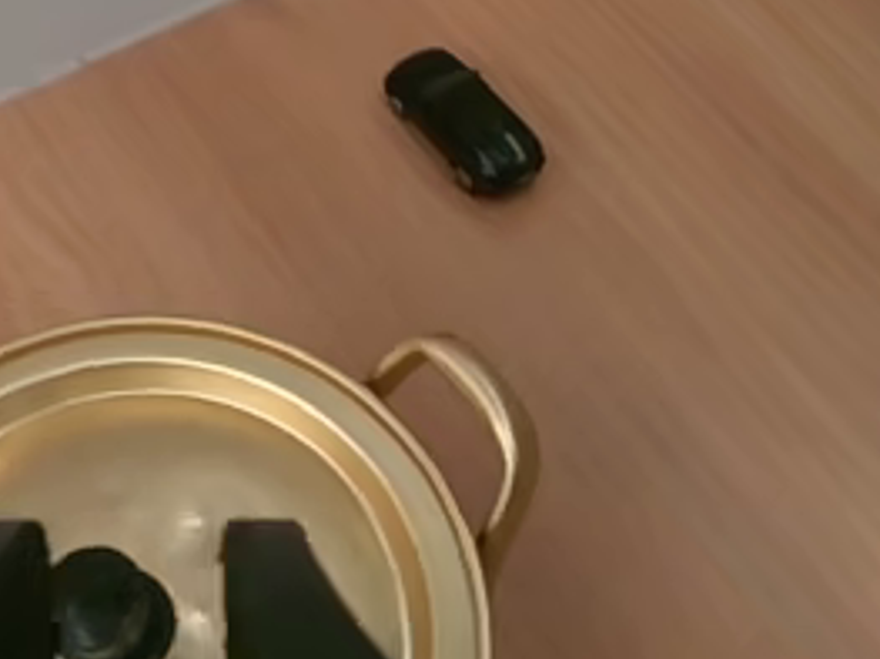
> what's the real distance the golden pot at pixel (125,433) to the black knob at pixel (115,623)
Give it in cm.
5.6 cm
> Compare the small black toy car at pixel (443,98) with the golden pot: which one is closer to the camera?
the golden pot
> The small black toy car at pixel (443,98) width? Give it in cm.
2.9 cm
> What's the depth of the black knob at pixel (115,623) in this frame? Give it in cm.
27.8 cm
